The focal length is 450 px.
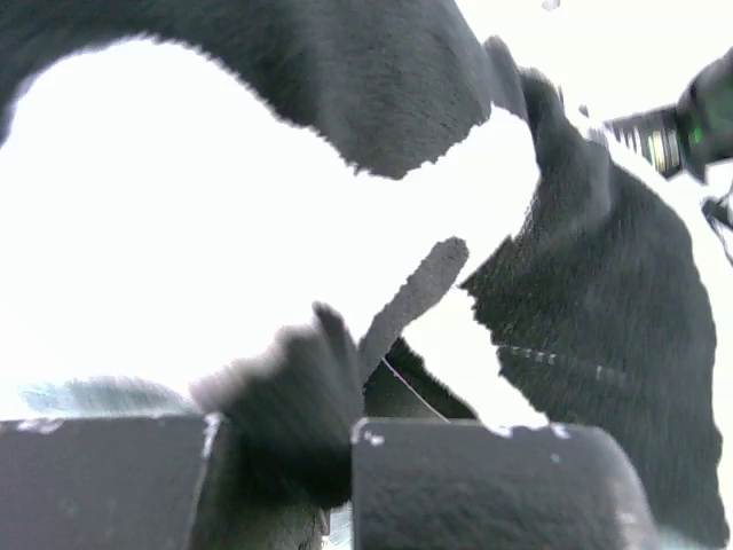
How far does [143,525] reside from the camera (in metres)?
0.029

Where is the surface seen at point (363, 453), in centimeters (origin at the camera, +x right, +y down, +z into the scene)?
(0.0, 1.2, 3.2)

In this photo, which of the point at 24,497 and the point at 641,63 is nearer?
the point at 24,497

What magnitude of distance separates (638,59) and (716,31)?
103mm

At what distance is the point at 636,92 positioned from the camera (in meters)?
0.444

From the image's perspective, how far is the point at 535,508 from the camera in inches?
1.17

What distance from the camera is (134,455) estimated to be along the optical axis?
1.26 inches

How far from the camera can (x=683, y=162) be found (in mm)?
267

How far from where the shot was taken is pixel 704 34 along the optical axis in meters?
0.460

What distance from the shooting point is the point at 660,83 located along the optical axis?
0.451 meters

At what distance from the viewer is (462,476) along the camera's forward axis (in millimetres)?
31

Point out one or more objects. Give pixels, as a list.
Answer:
- pillowcase [292, 401]

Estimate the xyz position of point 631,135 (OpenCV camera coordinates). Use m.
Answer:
(0.160, -0.086, 0.266)

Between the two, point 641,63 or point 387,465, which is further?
point 641,63
